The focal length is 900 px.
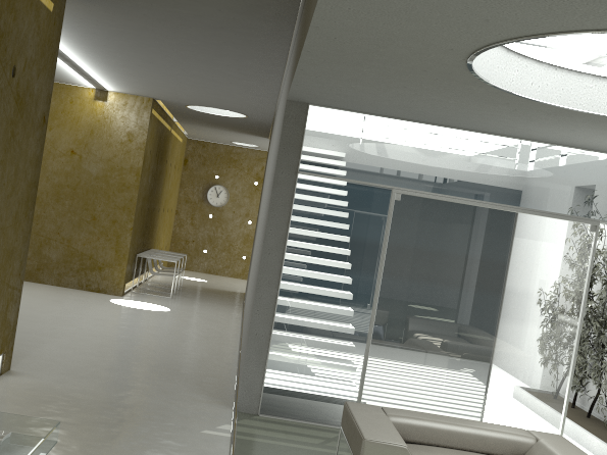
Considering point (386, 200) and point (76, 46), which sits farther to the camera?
point (76, 46)

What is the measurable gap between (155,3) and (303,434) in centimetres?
376

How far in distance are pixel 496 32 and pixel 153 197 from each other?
13445 millimetres

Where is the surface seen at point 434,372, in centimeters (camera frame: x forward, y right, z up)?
(778, 112, -125)

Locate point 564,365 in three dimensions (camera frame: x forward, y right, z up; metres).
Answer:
(7.84, 2.23, -1.19)

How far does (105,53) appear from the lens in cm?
1073

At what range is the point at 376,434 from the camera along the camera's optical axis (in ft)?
16.9

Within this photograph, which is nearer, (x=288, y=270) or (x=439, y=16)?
(x=439, y=16)

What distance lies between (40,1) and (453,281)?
4.07 meters

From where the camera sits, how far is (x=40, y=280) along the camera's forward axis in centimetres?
1466

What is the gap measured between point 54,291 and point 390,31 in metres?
10.6

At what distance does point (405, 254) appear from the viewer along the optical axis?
775cm

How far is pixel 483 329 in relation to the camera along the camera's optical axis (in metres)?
7.80

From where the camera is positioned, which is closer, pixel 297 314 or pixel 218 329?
pixel 297 314

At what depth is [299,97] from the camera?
24.4 feet

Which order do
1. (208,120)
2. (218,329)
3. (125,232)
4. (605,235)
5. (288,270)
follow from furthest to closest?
(208,120), (125,232), (218,329), (605,235), (288,270)

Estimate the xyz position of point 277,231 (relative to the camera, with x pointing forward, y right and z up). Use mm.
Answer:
(7724, -219, -31)

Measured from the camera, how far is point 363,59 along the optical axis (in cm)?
536

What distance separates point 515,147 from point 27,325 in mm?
5868

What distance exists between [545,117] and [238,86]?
595 cm

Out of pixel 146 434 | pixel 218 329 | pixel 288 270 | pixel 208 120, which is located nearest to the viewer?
pixel 146 434

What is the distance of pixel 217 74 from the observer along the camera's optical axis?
36.3 ft

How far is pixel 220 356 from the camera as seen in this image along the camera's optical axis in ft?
34.3
